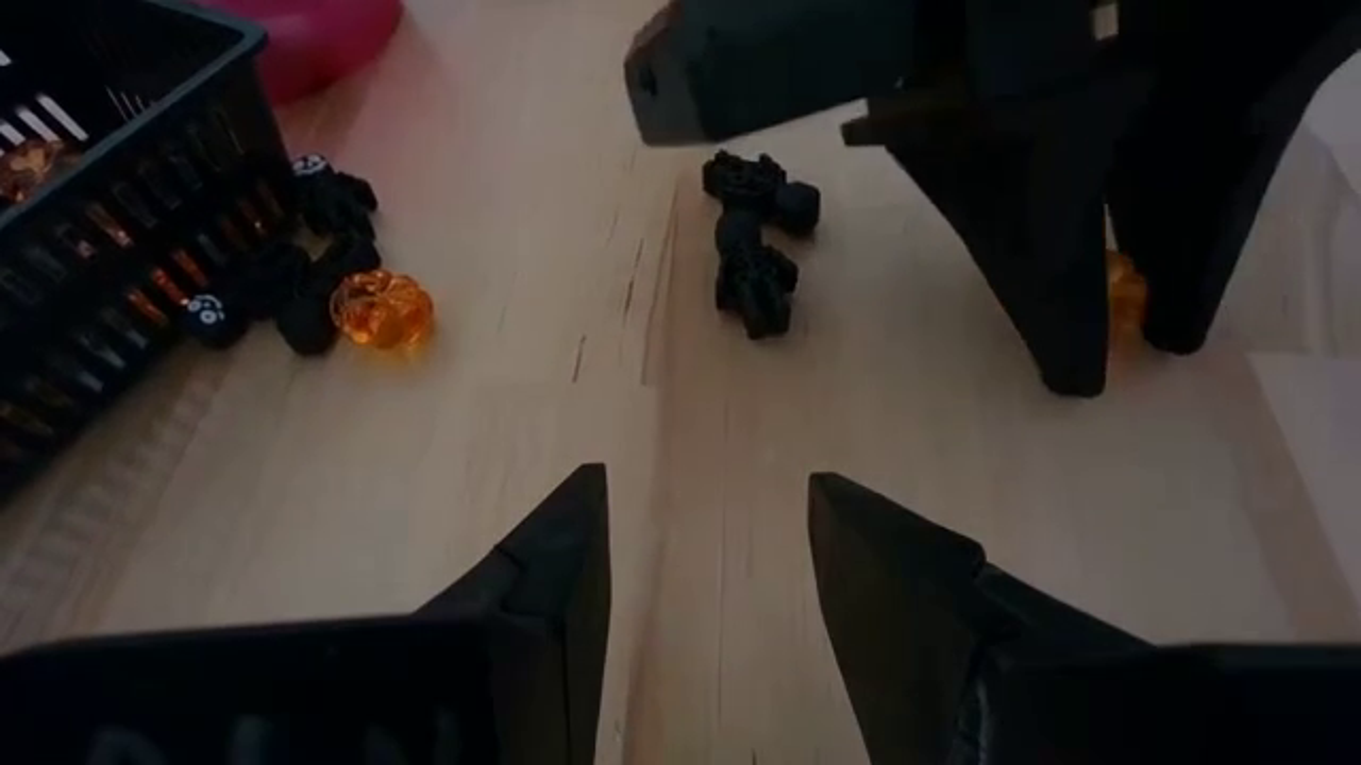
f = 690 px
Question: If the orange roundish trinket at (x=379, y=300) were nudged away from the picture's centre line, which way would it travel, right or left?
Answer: Left

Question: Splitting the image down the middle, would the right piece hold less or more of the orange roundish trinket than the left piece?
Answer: Less

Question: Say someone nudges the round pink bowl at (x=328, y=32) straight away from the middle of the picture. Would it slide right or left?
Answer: Left

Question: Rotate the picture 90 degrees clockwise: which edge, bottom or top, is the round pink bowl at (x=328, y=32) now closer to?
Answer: Top

